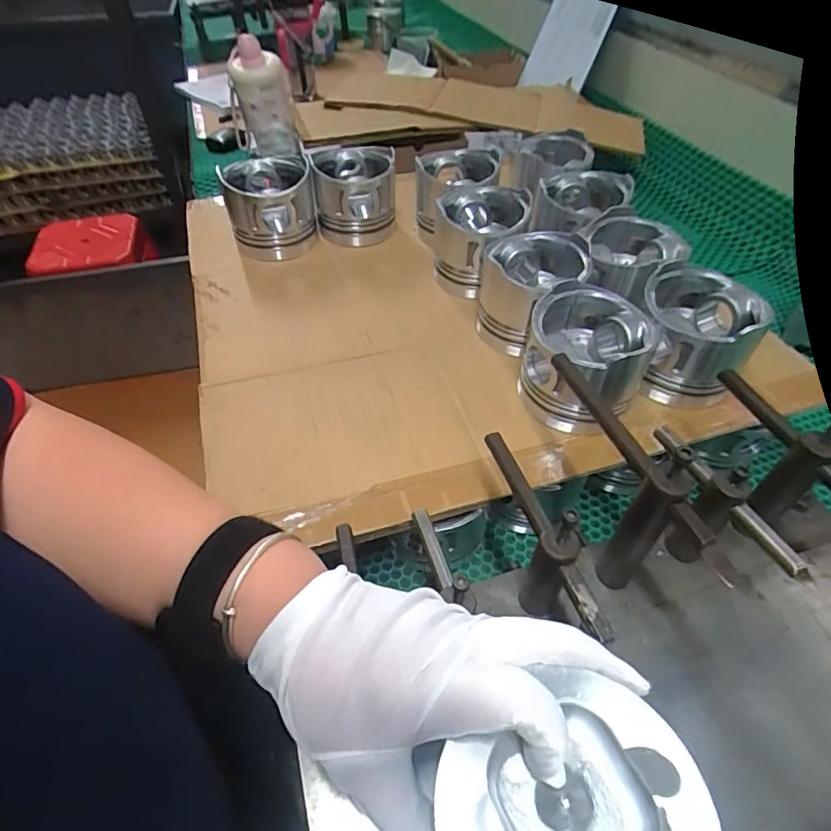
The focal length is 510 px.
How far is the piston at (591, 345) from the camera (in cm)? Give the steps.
Edge pixels: (612, 292), (554, 429)
Real span ≈ 13.8 cm
Apparent span = √((612 - 554)² + (429 - 292)²) = 149 px
Depth = focal length · real span / apparent span = 510 · 13.8 / 149 = 47.2 cm
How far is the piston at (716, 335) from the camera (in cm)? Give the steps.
Edge pixels: (689, 264), (689, 405)
Real span ≈ 13.5 cm
Apparent span = 405 - 264 = 141 px
Depth = focal length · real span / apparent span = 510 · 13.5 / 141 = 48.8 cm
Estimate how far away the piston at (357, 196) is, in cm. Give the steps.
Edge pixels: (352, 146), (352, 246)
Real span ≈ 13.4 cm
Apparent span = 246 - 146 = 100 px
Depth = focal length · real span / apparent span = 510 · 13.4 / 100 = 68.3 cm
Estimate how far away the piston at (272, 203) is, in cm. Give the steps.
Edge pixels: (267, 157), (267, 261)
Real span ≈ 13.6 cm
Apparent span = 261 - 157 = 104 px
Depth = focal length · real span / apparent span = 510 · 13.6 / 104 = 66.7 cm
